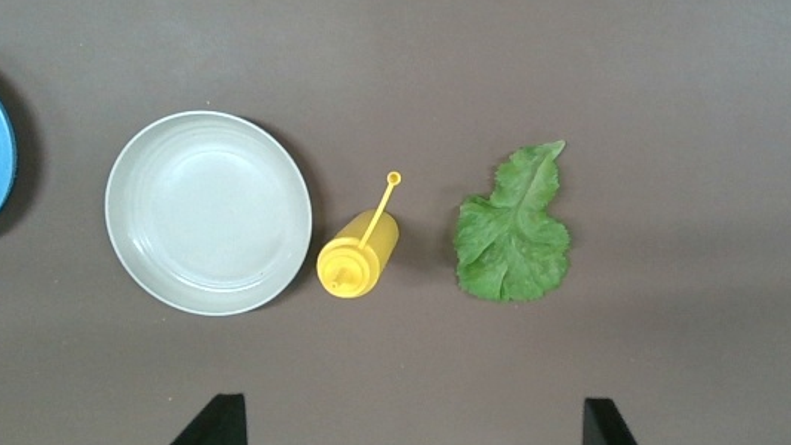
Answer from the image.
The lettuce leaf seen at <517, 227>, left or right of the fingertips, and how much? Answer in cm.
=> right by 7.1
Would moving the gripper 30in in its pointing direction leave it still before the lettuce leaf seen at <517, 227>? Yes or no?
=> no
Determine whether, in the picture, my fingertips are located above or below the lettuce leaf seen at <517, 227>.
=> below
